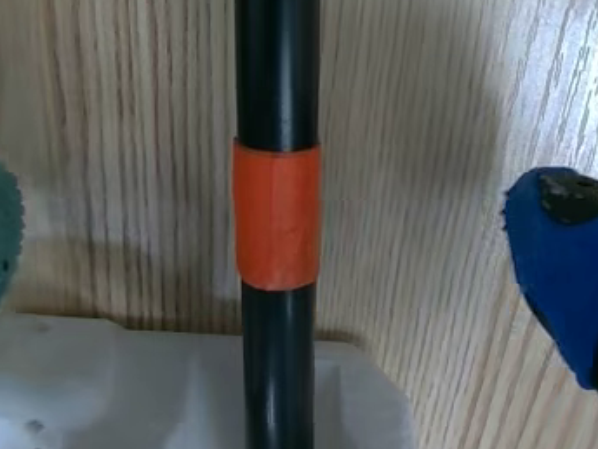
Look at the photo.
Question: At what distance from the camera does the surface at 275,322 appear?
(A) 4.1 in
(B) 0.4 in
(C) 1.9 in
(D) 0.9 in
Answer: (A) 4.1 in

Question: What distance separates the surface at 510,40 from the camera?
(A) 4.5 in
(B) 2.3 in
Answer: (A) 4.5 in

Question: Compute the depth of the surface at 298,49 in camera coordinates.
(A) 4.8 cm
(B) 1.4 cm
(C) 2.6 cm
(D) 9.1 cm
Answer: (D) 9.1 cm

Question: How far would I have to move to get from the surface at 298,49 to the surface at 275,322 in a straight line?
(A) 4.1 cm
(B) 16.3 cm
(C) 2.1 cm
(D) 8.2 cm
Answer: (A) 4.1 cm

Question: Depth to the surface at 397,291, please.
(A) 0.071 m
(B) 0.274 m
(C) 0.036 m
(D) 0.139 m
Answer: (D) 0.139 m

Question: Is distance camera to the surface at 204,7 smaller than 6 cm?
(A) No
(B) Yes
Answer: (A) No

